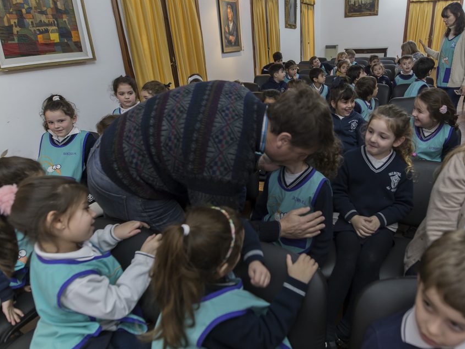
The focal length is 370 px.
Which of the man in patterned knit sweater and the standing woman in teal vest seen at (x=454, y=53) is the camera farther from? The standing woman in teal vest, by depth.
Please compute the straight-line distance between the man in patterned knit sweater seen at (x=197, y=157) and the standing woman in teal vest seen at (x=454, y=53). Round it. About 10 feet, straight-line.
